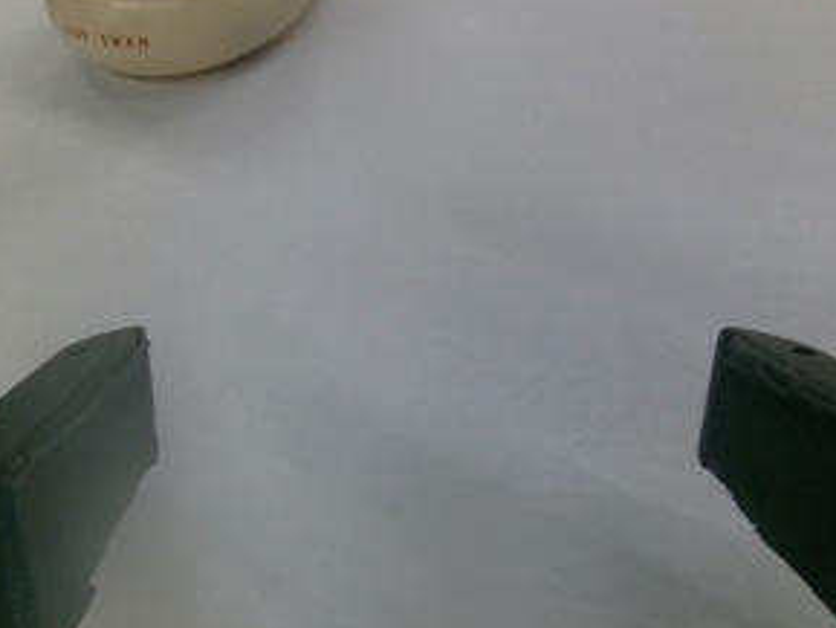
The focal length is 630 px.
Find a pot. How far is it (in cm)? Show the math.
Pixel: (177, 21)
Edge pixels: (53, 21), (293, 21)
Size in the image = 293 − 53 = 240 px
Real size ≈ 8.1 cm
Depth = focal length × real size ÷ size in the image = 630 × 8.1 ÷ 240 = 21.3 cm
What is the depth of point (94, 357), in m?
0.085
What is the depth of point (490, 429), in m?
0.135
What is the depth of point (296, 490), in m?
0.133
